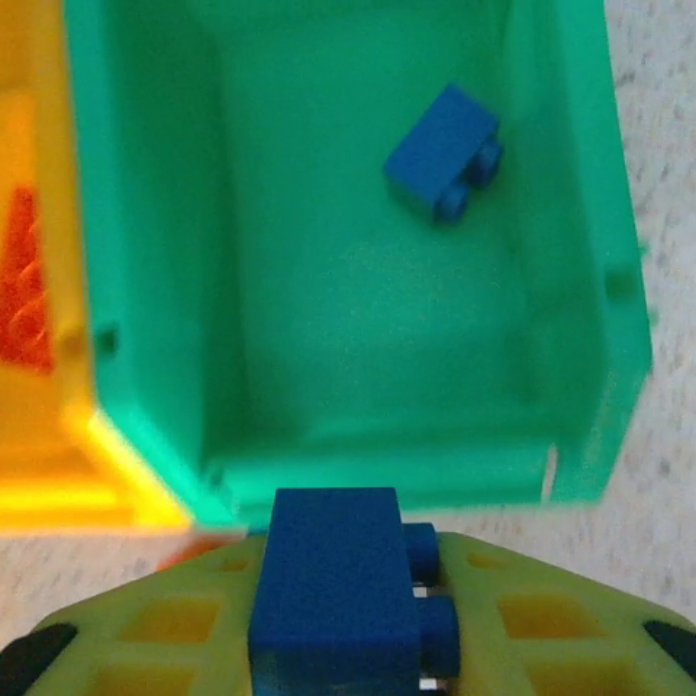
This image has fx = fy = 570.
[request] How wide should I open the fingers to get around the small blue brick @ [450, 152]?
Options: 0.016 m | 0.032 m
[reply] 0.032 m
